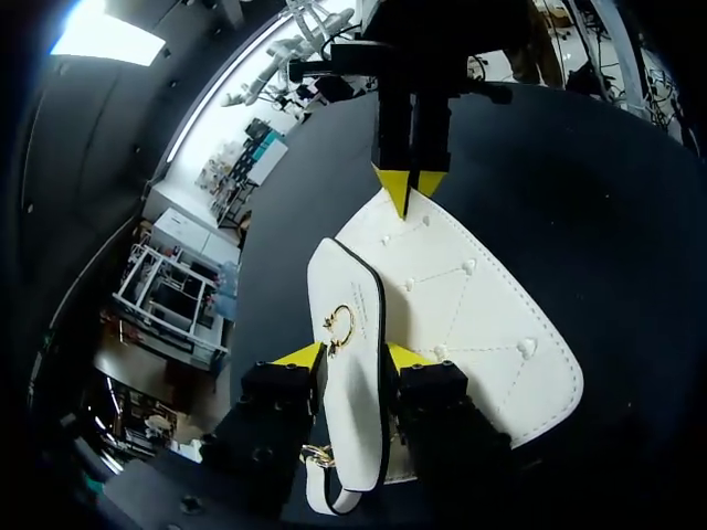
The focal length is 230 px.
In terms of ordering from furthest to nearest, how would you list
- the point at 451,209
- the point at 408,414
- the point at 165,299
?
1. the point at 165,299
2. the point at 451,209
3. the point at 408,414

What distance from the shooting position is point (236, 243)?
506.5 cm

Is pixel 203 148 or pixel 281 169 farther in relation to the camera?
pixel 203 148

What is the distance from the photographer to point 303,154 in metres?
0.861

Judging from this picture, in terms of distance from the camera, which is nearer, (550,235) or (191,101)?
(550,235)

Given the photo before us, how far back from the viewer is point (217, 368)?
2.915m

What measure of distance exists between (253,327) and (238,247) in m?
5.241

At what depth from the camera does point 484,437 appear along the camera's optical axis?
47 mm

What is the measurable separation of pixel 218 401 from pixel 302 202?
347.2 centimetres

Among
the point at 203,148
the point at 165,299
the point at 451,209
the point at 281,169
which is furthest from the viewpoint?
the point at 203,148

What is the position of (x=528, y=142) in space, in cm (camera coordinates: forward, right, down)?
(15.8, 17.2, -11.8)

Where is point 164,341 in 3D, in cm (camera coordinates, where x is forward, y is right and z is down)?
(229.4, -259.7, 108.2)

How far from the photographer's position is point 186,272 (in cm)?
353.5

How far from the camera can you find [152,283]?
2.866 metres

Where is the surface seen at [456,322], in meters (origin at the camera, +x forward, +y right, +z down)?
(0.098, 0.048, 0.028)

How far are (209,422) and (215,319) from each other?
178.0cm

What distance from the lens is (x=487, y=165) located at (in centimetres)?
18.9

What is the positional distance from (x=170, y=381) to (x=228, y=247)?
3183mm

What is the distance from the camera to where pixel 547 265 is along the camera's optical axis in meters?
0.117

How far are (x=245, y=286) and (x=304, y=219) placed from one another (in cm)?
26.2

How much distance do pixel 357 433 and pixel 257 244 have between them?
654 mm

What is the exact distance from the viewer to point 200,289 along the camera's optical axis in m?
3.488

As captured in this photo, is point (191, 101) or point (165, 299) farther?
point (191, 101)
